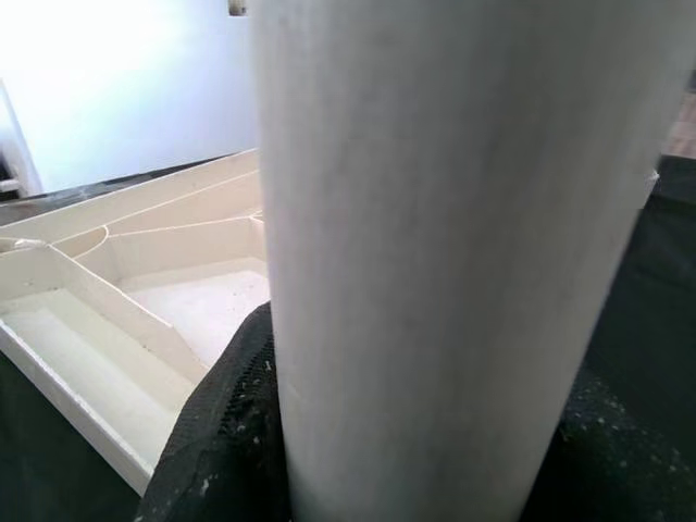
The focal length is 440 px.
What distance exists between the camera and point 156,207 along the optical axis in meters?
0.314

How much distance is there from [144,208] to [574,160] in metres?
0.320

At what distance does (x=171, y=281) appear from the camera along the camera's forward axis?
0.261m

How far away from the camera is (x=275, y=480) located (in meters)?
0.061

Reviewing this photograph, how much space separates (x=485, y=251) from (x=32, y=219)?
302 mm

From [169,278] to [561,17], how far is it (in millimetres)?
262

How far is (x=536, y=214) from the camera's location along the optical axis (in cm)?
4.4

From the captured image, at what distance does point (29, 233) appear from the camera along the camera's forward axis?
262 millimetres

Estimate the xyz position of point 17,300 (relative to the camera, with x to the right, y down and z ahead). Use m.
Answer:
(-0.189, 0.026, 0.251)

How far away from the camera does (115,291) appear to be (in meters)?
0.210

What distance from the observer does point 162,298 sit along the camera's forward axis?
0.245 m

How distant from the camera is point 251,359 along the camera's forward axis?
0.067 m

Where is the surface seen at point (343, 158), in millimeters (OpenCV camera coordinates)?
(0, -10, 45)

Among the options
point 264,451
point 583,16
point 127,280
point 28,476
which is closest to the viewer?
point 583,16

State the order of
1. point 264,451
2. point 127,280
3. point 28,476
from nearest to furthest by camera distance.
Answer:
point 264,451, point 28,476, point 127,280

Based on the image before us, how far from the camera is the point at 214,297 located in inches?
9.80

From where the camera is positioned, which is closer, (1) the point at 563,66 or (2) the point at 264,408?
(1) the point at 563,66

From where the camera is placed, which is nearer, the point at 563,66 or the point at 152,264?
the point at 563,66

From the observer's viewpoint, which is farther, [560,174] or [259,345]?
[259,345]

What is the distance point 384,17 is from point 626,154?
28 millimetres

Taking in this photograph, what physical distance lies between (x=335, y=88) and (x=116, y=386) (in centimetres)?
19.8

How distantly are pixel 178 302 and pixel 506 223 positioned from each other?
0.746 feet

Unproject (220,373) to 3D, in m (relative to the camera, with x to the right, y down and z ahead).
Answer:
(-0.019, 0.018, 0.066)
